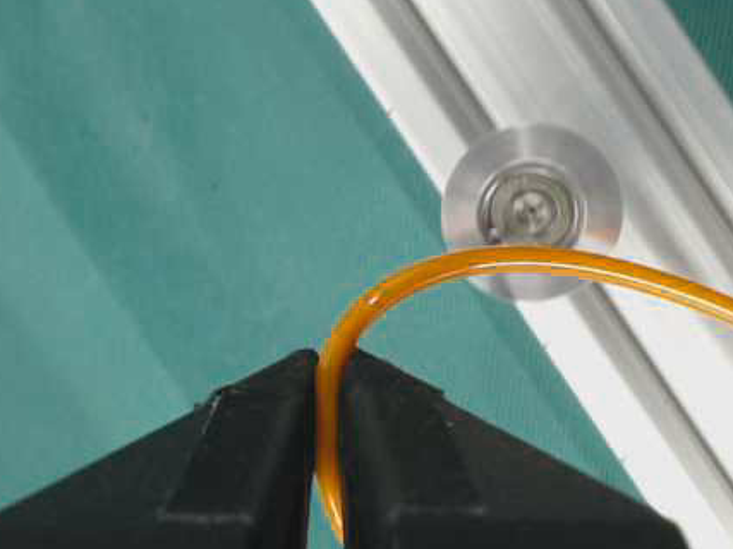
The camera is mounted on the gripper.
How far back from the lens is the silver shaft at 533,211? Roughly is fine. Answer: 19 centimeters
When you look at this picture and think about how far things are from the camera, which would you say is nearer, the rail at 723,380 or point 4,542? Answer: point 4,542
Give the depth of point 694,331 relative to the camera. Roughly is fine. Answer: 23 centimeters
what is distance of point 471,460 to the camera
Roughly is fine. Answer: 10 centimeters
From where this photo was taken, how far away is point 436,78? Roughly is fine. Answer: 22 centimeters
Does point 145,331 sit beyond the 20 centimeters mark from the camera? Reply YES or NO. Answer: YES
